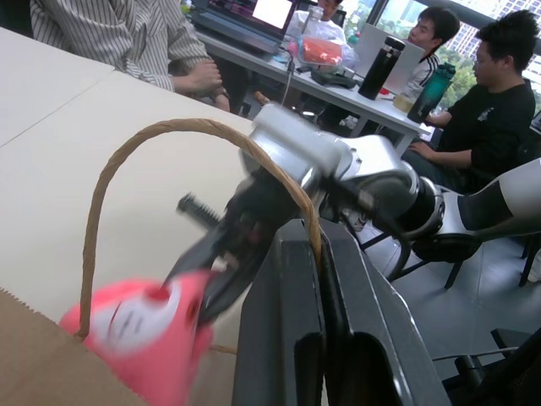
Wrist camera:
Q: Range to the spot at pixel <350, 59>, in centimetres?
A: 111.8 cm.
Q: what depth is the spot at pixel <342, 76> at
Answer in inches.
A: 41.7 in.
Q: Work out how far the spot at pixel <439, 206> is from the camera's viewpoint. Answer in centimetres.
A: 33.9 cm.
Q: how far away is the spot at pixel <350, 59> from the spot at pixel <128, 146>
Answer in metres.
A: 1.164 m.
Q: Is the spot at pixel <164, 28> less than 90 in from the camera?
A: Yes.
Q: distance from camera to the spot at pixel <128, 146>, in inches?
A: 4.3 in.
